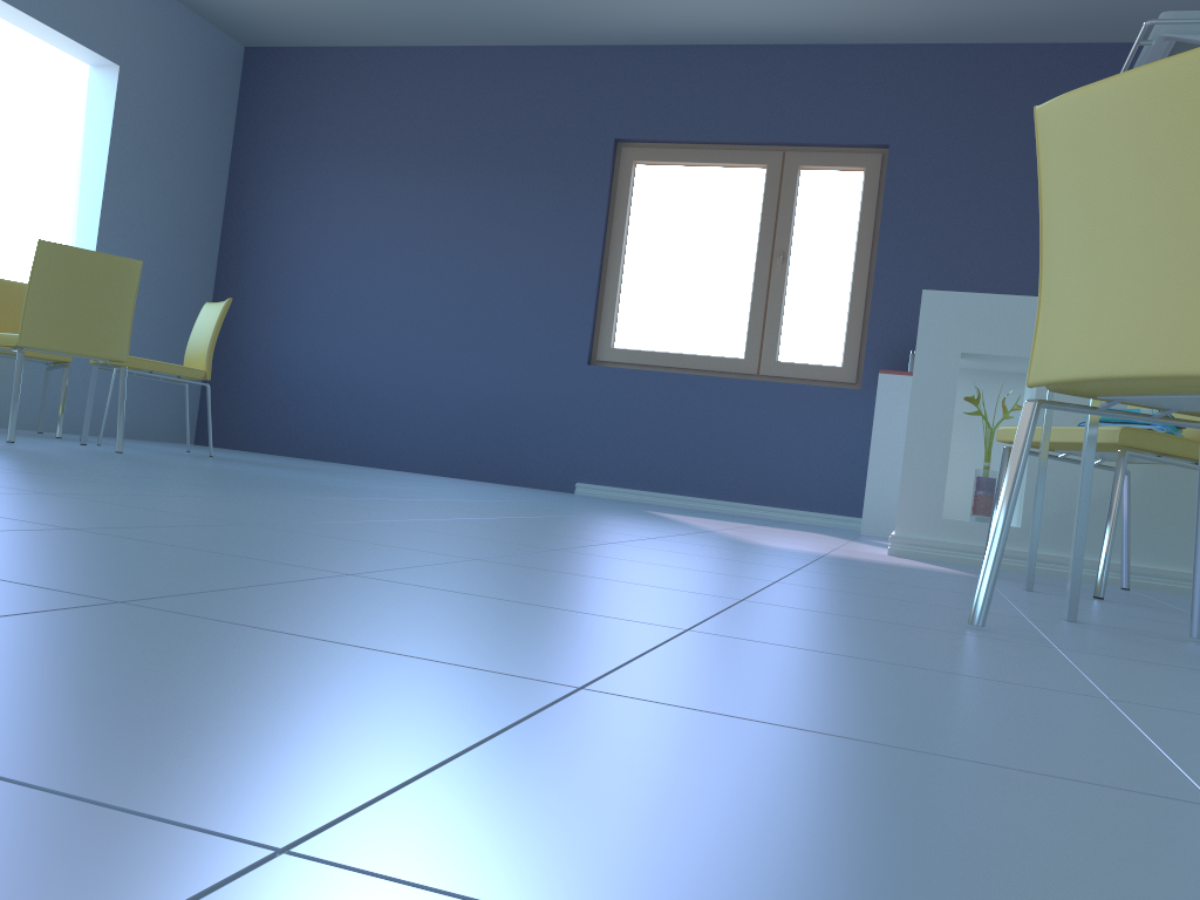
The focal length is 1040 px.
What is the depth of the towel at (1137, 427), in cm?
248.9
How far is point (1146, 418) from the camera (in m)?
2.475
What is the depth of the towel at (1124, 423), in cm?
249.2
